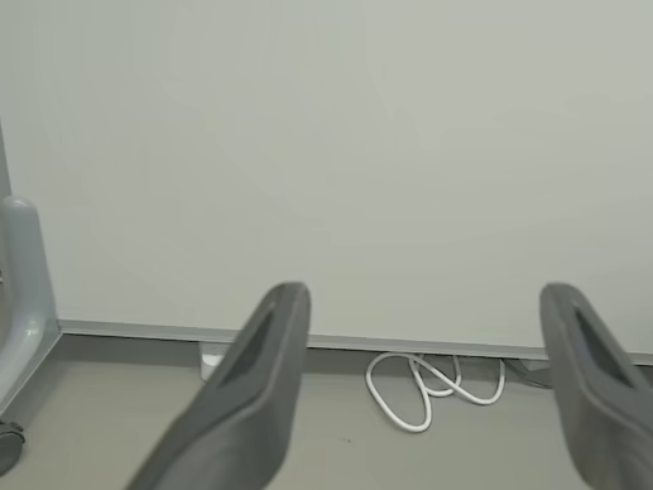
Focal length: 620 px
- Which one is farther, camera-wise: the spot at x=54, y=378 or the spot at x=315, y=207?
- The spot at x=54, y=378
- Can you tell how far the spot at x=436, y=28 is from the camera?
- 62.8 cm
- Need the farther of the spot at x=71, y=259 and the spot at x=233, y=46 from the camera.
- The spot at x=71, y=259
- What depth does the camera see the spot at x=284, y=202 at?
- 73.4 cm
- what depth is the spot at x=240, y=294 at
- 79.9 cm
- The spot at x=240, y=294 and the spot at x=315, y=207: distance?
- 15.5 cm
